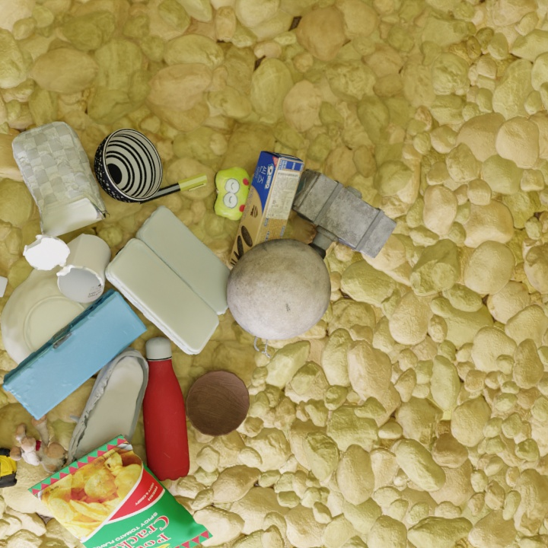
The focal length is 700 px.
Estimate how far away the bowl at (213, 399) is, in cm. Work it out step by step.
Edge pixels: (217, 370), (217, 436)
True span across the line of sight ~ 11.5 cm
Span in pixels = 436 - 370 = 66 px
Distance = focal length * true span / span in pixels = 700 * 11.5 / 66 = 122.0 cm
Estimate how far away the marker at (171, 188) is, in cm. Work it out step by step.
Edge pixels: (141, 202), (207, 178)
True span across the line of sight ~ 12.1 cm
Span in pixels = sqrt((207 - 141)**2 + (202 - 178)**2) = 70 px
Distance = focal length * true span / span in pixels = 700 * 12.1 / 70 = 121.0 cm
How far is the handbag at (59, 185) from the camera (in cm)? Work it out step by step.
Edge pixels: (38, 126), (77, 230)
True span across the line of sight ~ 17.7 cm
Span in pixels = sqrt((77 - 38)**2 + (230 - 126)**2) = 111 px
Distance = focal length * true span / span in pixels = 700 * 17.7 / 111 = 111.6 cm
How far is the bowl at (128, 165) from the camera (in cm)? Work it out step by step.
Edge pixels: (128, 128), (128, 202)
True span across the line of sight ~ 12.2 cm
Span in pixels = 202 - 128 = 74 px
Distance = focal length * true span / span in pixels = 700 * 12.2 / 74 = 115.4 cm
